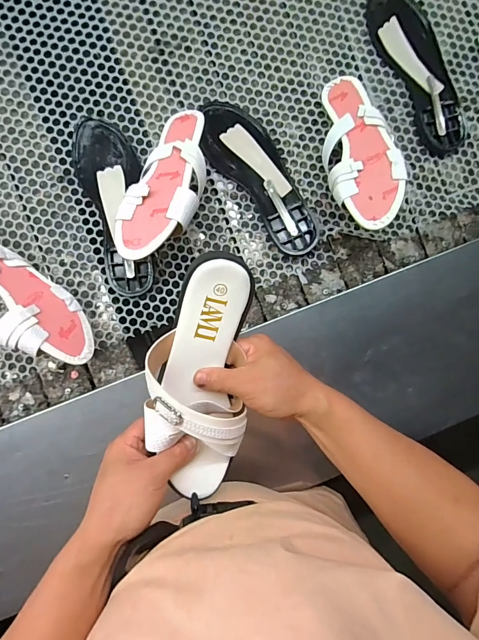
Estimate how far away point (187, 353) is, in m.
0.317
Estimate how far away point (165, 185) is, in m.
0.462
